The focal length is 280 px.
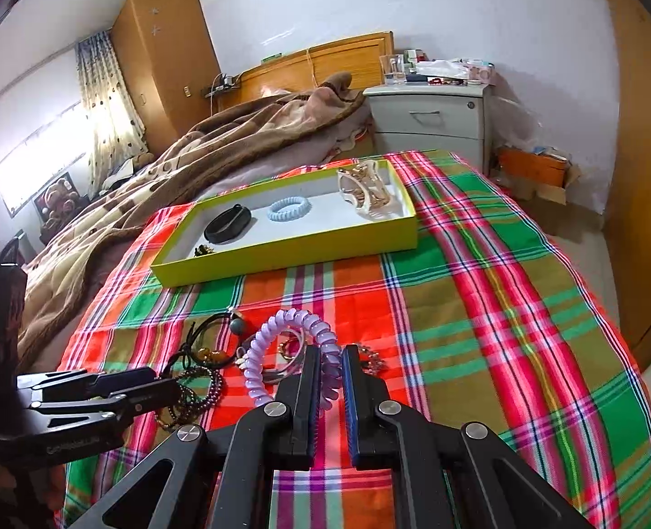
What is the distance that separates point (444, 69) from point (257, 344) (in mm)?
1095

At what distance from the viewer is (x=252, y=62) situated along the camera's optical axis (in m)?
1.550

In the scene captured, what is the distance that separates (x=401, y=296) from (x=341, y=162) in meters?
0.294

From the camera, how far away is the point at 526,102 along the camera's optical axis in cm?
81.5

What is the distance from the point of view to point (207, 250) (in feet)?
0.987

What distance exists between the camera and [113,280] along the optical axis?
1.111 ft

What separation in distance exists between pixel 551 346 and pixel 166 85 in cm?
233.1

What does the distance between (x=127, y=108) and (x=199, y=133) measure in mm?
1399

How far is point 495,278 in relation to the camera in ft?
0.632

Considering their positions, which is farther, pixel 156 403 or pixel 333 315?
pixel 333 315

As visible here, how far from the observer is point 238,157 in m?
0.667

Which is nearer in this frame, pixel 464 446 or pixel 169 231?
pixel 464 446

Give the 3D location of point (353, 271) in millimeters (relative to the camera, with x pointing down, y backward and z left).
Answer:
(6, -236, -23)

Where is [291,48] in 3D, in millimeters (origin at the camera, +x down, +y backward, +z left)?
(-1337, -1336, 210)

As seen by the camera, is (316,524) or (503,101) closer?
(316,524)

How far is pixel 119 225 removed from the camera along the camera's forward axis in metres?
0.600

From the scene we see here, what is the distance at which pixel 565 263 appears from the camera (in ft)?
0.584

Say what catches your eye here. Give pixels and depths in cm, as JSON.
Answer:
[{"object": "ribbed lilac coil", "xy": [285, 342], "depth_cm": 19.3}, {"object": "plaid cloth", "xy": [490, 342], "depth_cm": 15.4}, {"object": "tray", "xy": [285, 256], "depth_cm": 24.9}]
